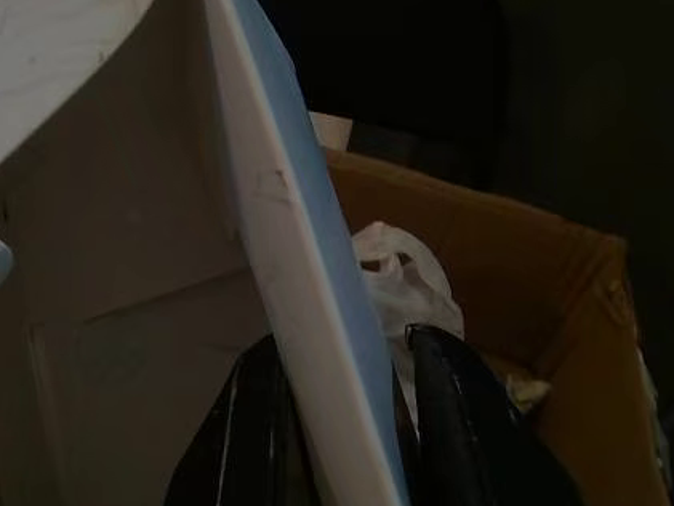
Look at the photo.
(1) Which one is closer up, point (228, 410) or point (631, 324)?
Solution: Point (228, 410)
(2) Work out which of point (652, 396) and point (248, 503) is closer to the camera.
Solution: Point (248, 503)
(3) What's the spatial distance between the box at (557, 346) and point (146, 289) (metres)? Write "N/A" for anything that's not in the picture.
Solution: Around 0.532 metres
